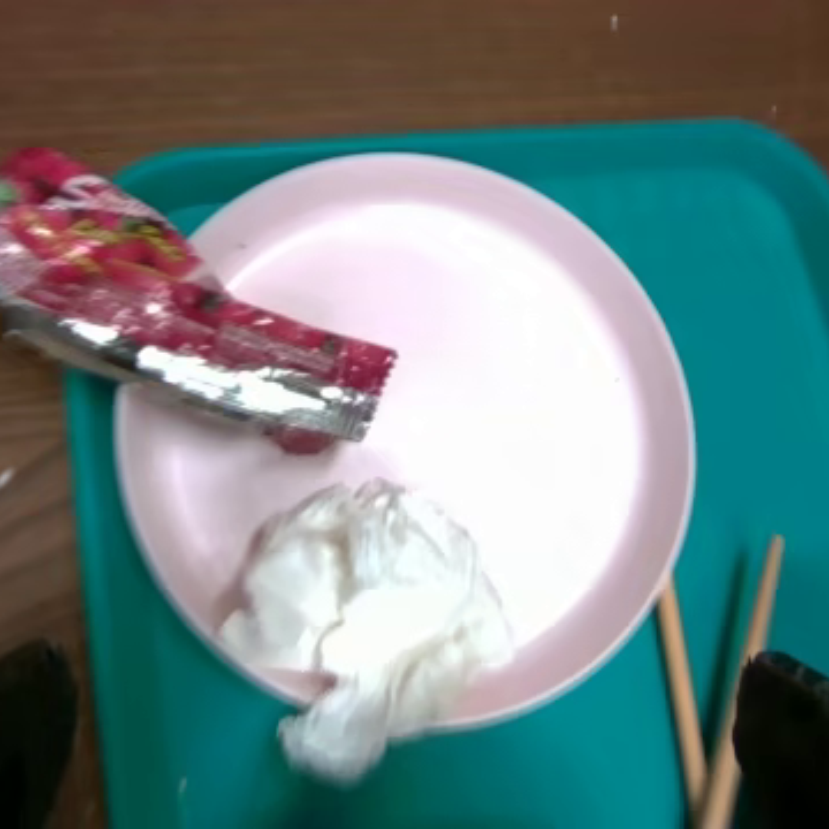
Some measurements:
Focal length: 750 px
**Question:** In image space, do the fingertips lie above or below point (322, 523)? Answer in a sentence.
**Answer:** The fingertips appear below point (322, 523) in the photo.

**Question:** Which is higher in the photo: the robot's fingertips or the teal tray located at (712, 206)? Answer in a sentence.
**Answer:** In the photo, the teal tray located at (712, 206) appears higher than the robot's fingertips.

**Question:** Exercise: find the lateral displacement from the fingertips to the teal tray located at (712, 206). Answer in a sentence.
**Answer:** My estimate is 5.0 inches right.

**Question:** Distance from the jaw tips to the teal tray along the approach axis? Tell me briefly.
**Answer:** Close to 9.8 inches.

